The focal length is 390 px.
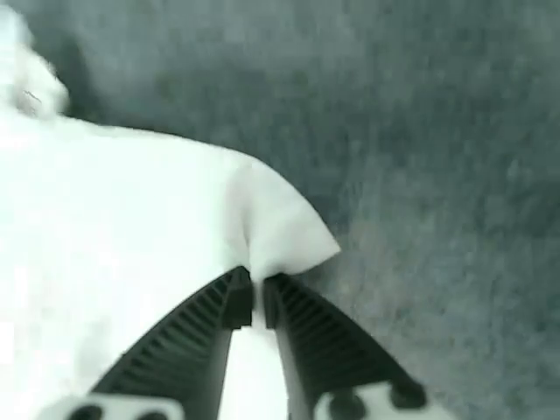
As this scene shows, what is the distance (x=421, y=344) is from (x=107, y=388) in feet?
0.502

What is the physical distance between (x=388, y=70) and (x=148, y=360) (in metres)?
0.150

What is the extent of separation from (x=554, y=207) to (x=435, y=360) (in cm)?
8.7

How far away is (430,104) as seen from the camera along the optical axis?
17.3 cm

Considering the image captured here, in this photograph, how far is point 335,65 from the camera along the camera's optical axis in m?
0.178

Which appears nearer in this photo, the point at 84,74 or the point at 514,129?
the point at 514,129

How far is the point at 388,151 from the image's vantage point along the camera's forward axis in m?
0.180

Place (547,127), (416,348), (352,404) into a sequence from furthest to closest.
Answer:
(416,348)
(547,127)
(352,404)

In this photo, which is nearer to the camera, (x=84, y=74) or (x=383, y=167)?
(x=383, y=167)

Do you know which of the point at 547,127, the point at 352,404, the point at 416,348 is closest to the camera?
the point at 352,404

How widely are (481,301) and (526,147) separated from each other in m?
0.071

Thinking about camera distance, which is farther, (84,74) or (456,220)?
(84,74)

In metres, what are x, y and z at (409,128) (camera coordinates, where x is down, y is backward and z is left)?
(-0.037, -0.177, -0.058)

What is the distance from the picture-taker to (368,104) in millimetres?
178

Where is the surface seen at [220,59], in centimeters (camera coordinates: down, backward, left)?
(-7.2, -18.7, 2.8)

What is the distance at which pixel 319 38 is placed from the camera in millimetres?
177

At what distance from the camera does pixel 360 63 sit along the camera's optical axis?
17.6cm

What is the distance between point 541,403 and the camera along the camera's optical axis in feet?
0.597

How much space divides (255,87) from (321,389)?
0.143 meters

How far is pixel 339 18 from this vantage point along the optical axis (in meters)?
0.174

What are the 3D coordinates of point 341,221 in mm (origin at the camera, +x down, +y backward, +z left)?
(5, -188, -30)

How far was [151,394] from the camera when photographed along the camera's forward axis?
0.079 m

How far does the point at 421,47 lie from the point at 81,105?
0.165 meters
